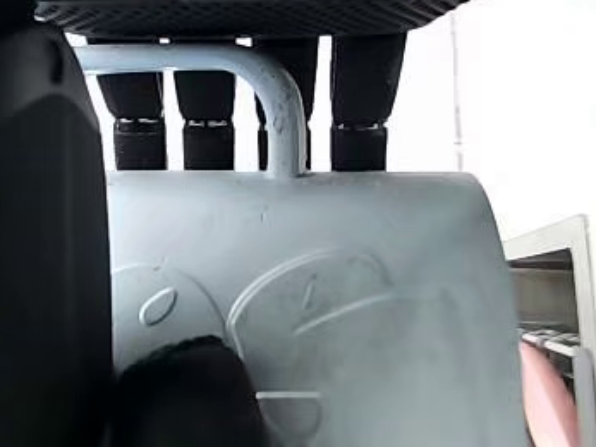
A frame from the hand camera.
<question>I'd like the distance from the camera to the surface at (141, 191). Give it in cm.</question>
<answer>Roughly 8.7 cm</answer>
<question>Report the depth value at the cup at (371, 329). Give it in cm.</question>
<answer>Roughly 8.2 cm</answer>
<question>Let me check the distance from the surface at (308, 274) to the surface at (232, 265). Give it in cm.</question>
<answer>Roughly 1.2 cm</answer>
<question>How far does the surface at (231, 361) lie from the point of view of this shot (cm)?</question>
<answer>Roughly 7.2 cm</answer>
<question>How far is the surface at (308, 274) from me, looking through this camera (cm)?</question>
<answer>Roughly 8.3 cm</answer>
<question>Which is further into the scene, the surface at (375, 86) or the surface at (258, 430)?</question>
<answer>The surface at (375, 86)</answer>
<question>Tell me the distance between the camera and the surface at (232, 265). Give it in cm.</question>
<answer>Roughly 8.2 cm</answer>
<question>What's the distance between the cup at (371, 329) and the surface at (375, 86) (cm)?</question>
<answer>Roughly 5.8 cm</answer>
